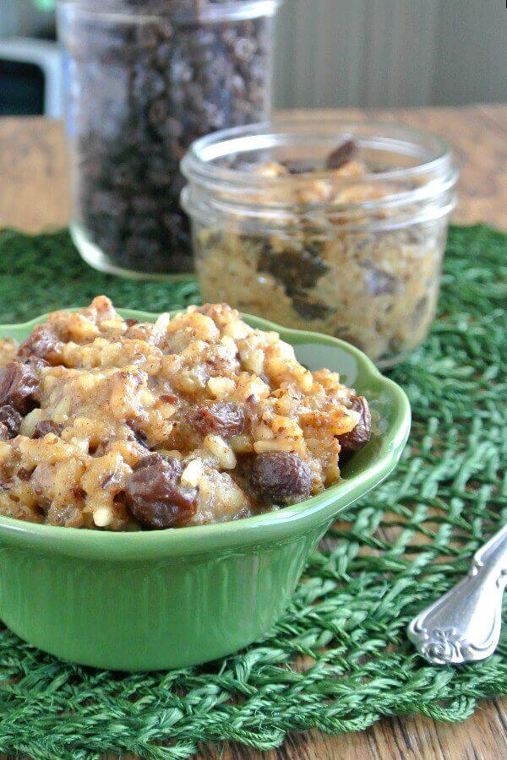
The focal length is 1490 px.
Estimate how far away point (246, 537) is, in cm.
31.8
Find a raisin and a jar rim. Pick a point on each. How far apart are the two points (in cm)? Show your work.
Raisin: at (160, 493), depth ≈ 32.2 cm
Jar rim: at (328, 135), depth ≈ 50.7 cm
Offset across the image ≈ 11.7 cm
Depth offset = 50.7 − 32.2 = 18.5 cm
Total distance = √(offset across the image² + depth offset²) = √(11.7² + 18.5²) = 21.9 cm
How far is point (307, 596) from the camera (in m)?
0.372
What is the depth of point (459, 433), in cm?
43.5
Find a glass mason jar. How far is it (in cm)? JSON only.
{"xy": [324, 228], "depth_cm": 44.0}
